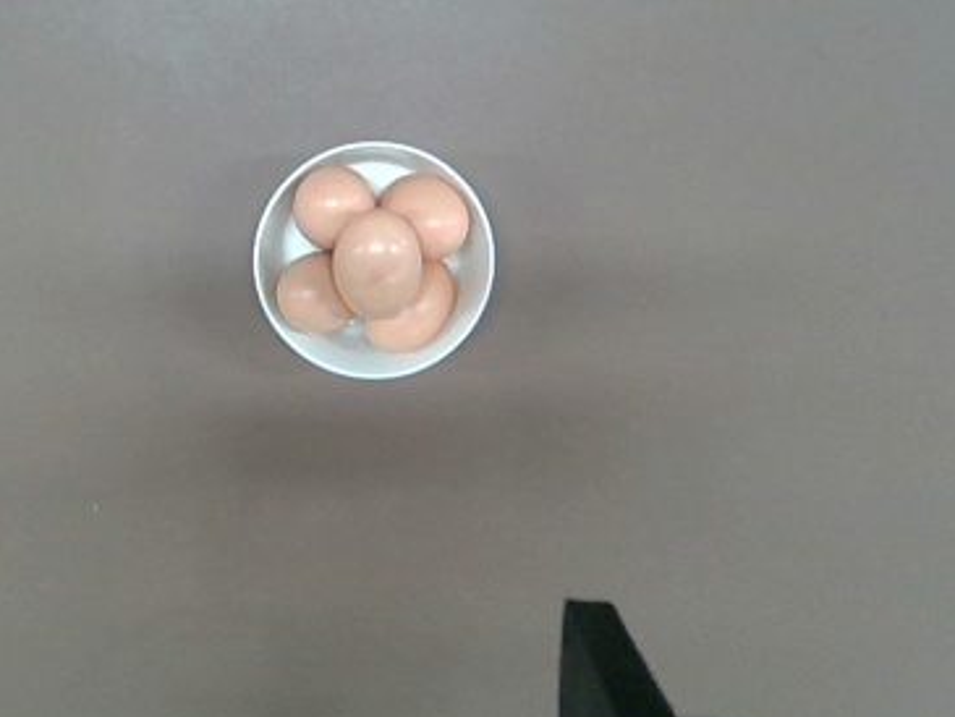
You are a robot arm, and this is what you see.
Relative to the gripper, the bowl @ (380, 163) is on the right.
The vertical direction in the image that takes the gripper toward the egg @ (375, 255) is up.
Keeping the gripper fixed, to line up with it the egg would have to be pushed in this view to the left.
